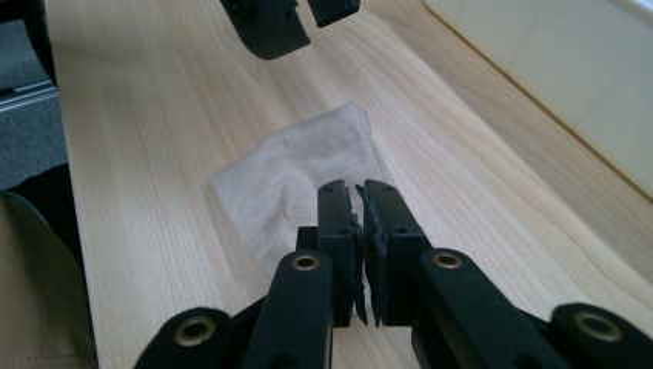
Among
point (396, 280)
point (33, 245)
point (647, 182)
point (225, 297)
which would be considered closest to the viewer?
point (396, 280)

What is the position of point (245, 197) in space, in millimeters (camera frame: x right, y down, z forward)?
(-43, 7, 181)

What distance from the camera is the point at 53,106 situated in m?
1.09

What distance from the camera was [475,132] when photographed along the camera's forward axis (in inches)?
8.26

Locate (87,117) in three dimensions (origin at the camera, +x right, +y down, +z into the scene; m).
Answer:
(-0.154, -0.043, 0.214)

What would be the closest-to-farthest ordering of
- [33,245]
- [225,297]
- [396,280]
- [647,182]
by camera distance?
[396,280] → [225,297] → [647,182] → [33,245]

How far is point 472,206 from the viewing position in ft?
0.60

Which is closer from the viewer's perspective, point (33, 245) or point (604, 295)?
point (604, 295)

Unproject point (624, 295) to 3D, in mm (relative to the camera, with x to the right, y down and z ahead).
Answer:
(143, 54, 160)

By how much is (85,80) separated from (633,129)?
0.34 metres

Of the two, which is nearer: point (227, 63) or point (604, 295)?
point (604, 295)

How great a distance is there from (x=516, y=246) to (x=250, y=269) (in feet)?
0.45

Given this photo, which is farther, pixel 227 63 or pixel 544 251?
pixel 227 63

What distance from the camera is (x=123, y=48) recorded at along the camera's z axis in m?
0.25

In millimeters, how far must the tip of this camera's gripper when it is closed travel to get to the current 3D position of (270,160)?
91

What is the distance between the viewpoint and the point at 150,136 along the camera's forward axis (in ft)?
0.68

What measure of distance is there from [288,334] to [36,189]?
1.011ft

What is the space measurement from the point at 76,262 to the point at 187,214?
0.388 ft

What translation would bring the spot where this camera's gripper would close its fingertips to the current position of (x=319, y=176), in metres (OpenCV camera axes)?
(-0.012, -0.011, 0.074)

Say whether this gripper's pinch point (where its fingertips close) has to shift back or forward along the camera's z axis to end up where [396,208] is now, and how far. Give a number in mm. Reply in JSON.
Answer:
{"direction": "back", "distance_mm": 39}

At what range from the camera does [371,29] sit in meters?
0.26

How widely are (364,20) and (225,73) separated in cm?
11.9

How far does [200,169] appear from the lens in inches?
7.63

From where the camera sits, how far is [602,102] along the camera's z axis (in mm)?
182

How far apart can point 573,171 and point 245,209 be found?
7.51 inches

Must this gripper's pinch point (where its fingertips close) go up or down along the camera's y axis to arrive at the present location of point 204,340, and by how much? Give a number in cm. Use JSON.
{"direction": "down", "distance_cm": 1.6}

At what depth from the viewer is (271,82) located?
0.23 metres
